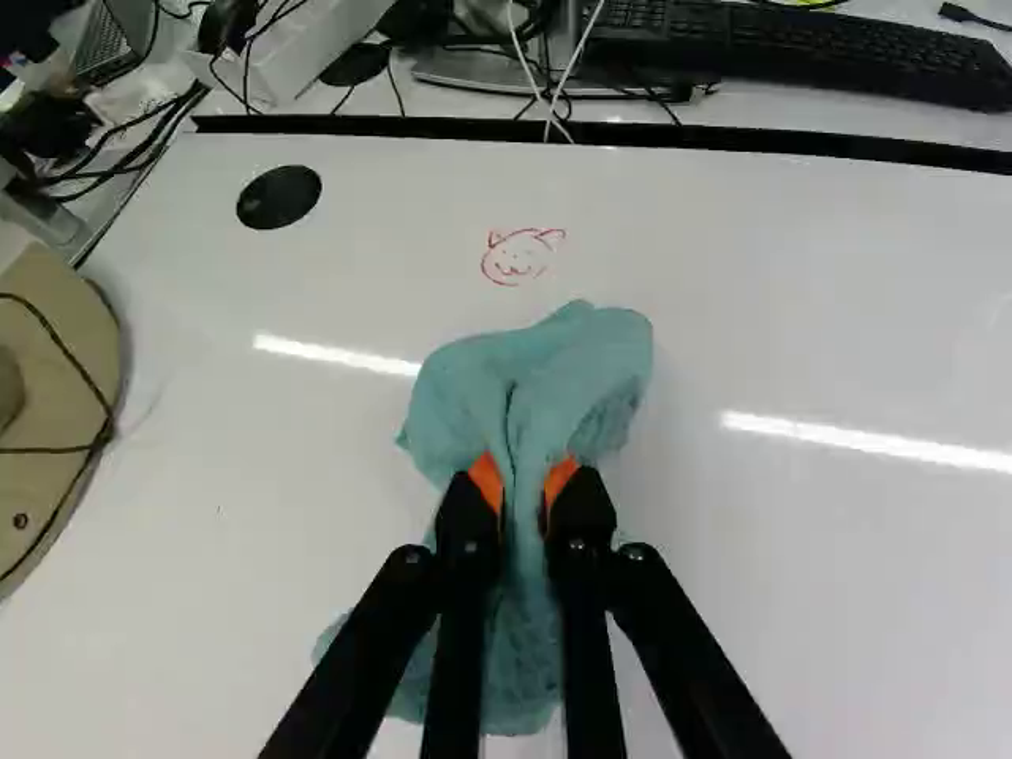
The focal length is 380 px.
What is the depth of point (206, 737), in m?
0.21
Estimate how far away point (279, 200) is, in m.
0.38
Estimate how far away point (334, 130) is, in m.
0.43
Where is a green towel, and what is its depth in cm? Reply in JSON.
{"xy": [546, 380], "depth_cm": 15.0}
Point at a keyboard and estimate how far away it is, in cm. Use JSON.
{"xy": [823, 51], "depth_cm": 35.7}
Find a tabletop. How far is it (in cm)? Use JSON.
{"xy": [823, 380], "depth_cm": 26.6}
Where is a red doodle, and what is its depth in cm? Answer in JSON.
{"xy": [521, 258], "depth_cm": 33.0}
